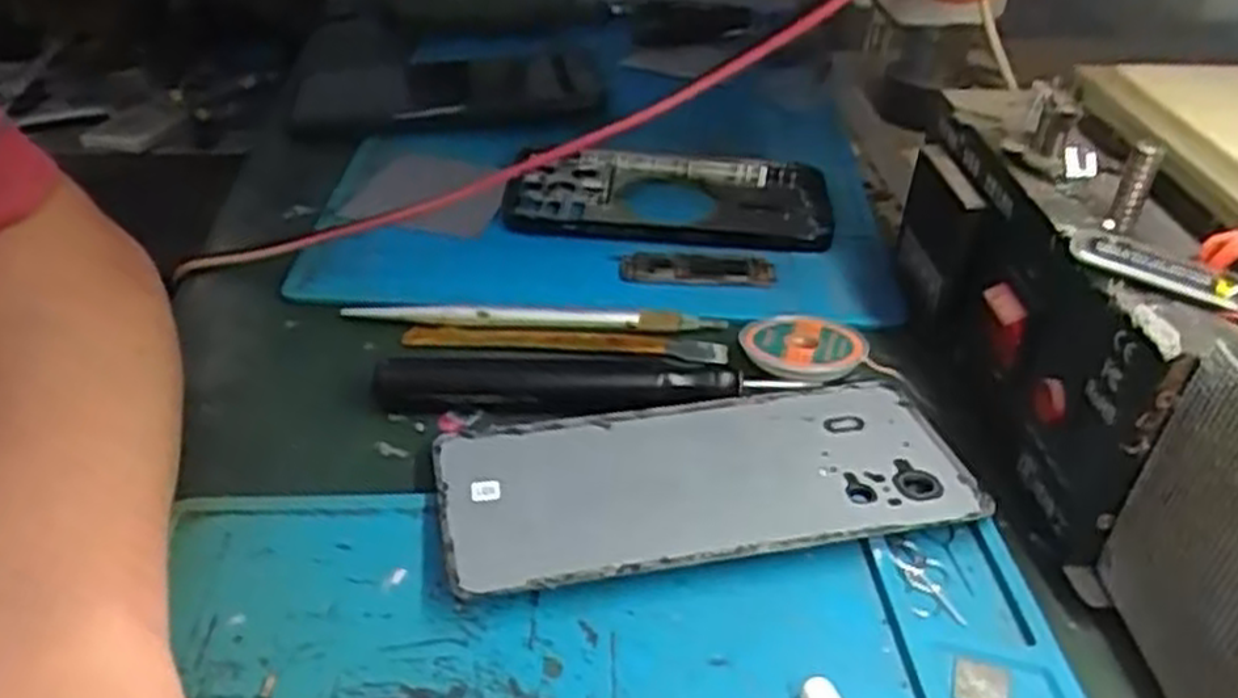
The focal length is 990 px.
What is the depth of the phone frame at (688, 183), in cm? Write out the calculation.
Edge pixels: (506, 187), (832, 208)
Real size: about 15.1 cm
Apparent size = sqrt((832 - 506)^2 + (208 - 187)^2) = 327 px
Distance from the camera = focal length * real size / apparent size = 990 * 15.1 / 327 = 45.7 cm
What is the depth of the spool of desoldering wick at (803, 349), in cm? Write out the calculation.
Edge pixels: (738, 341), (868, 355)
Real size: about 4.7 cm
Apparent size = sqrt((868 - 738)^2 + (355 - 341)^2) = 131 px
Distance from the camera = focal length * real size / apparent size = 990 * 4.7 / 131 = 35.5 cm
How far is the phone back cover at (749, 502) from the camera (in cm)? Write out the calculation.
Edge pixels: (438, 520), (950, 450)
Real size: about 16.0 cm
Apparent size = sqrt((950 - 438)^2 + (520 - 450)^2) = 517 px
Distance from the camera = focal length * real size / apparent size = 990 * 16.0 / 517 = 30.6 cm
